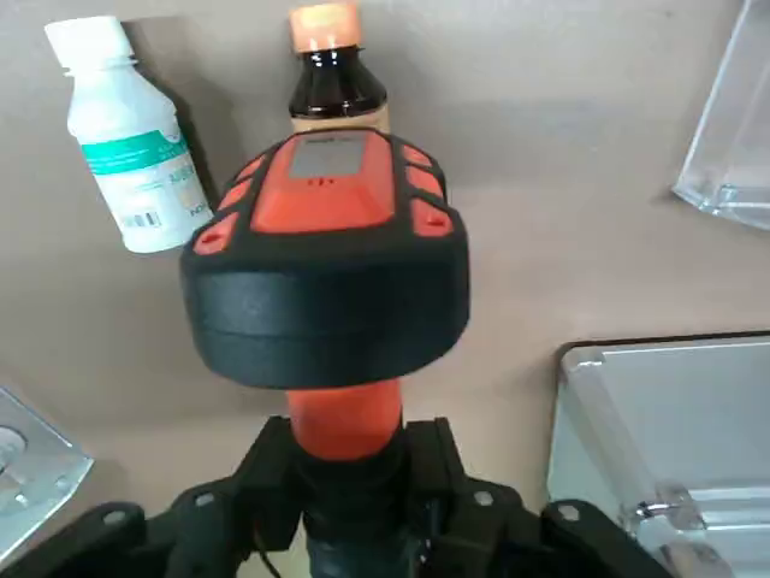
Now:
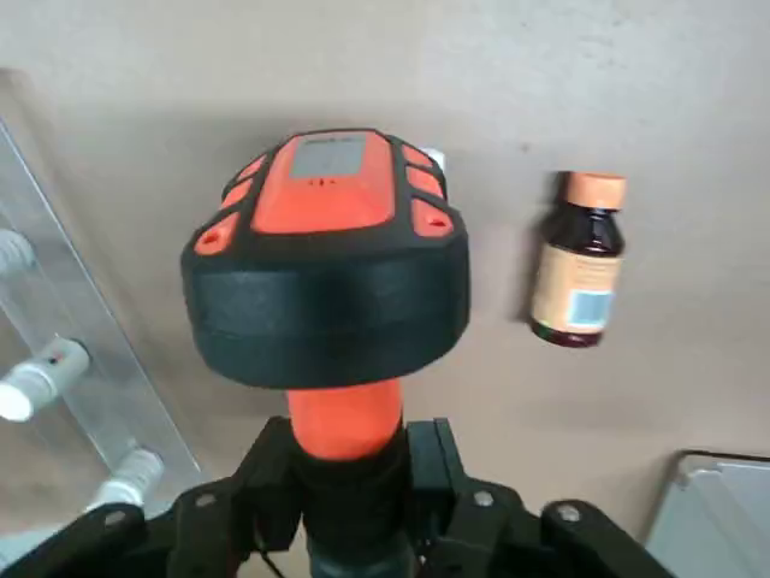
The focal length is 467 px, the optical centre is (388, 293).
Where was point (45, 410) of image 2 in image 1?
out of view
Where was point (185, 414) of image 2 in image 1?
[21, 386]
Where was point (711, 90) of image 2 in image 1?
out of view
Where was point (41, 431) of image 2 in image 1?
out of view
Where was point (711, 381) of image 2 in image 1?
[579, 256]
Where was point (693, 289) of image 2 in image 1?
[522, 143]
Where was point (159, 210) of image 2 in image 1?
out of view
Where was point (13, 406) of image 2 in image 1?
out of view
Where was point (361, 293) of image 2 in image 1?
moved
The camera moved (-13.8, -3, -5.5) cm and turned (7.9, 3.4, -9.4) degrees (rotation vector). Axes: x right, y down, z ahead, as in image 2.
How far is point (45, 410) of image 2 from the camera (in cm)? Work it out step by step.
Match in image 1: out of view, so can't triangulate
Depth by eye: about 36.7 cm
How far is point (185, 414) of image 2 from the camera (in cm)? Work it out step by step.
Match in image 1: (21, 386)
Lens distortion: small
With the camera's turn undone = (21, 386) rotated by (-7.9, -3.4, 9.4) degrees = (-55, 392)
Disparity in x = -55 - 185 = -240 px
Pixels from centre = -55 - 388 = -443 px
Depth = (focal length * move right - pixels from centre * move ahead) / disparity = (467 * (-13.8) - (-443) * (-5.5)) / (-240) = (-6444.6 - 2436.5) / (-240) = -8881.1 / (-240) = 37.0 cm
